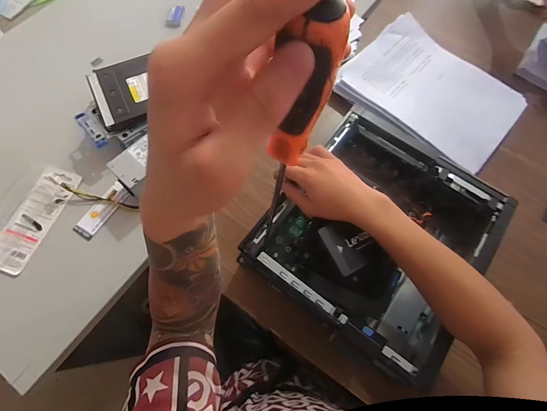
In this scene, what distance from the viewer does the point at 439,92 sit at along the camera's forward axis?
60.2 cm

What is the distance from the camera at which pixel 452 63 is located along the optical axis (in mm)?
625

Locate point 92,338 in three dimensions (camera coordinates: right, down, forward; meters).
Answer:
(-0.308, 0.226, 0.519)

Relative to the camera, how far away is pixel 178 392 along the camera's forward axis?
0.271 m

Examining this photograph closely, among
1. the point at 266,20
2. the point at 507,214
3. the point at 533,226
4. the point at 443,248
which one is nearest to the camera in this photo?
the point at 266,20

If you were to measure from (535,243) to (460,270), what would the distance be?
31.5 centimetres

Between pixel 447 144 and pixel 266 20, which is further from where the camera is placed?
pixel 447 144

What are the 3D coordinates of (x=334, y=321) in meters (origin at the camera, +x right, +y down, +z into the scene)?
(0.079, 0.148, 0.390)

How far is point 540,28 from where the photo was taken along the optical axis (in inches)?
28.20

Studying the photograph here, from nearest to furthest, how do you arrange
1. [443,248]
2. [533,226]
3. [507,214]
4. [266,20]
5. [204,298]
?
[266,20] < [204,298] < [443,248] < [507,214] < [533,226]

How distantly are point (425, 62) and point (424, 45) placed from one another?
4.3 centimetres

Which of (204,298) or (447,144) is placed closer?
(204,298)

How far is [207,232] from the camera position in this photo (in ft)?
0.747

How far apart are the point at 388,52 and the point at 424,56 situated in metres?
0.086

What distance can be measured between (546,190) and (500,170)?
0.270 ft

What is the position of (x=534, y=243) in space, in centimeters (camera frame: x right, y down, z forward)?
(47.4, 6.9, 55.2)

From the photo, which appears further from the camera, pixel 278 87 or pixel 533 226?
pixel 533 226

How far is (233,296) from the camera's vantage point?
1.608ft

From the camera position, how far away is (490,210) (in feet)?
1.528

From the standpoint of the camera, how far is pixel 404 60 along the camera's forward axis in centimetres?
62.3

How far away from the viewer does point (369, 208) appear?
377mm

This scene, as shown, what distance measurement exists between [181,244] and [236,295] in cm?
30.0

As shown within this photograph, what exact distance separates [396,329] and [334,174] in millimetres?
276
